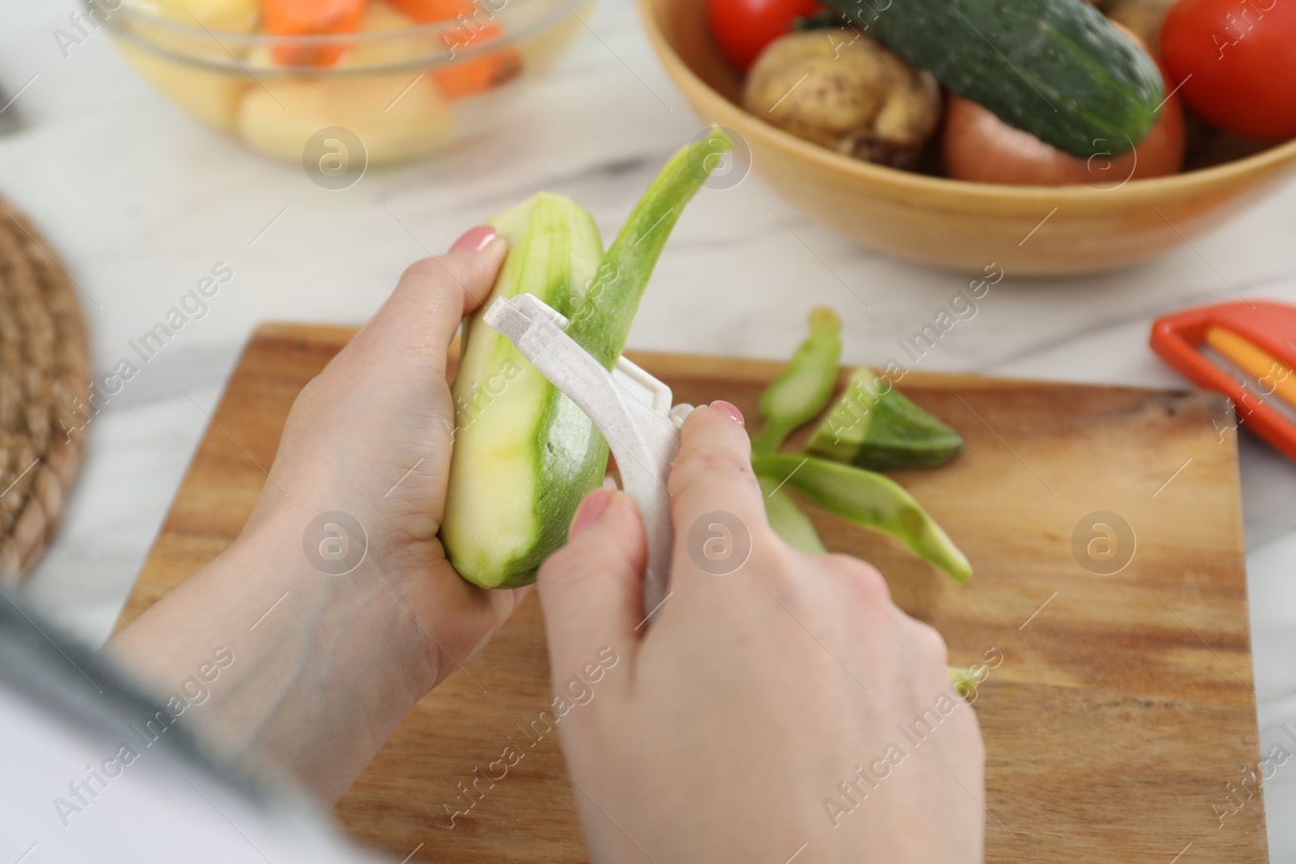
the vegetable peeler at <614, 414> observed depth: 525 millimeters.
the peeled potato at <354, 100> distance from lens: 738 millimeters.
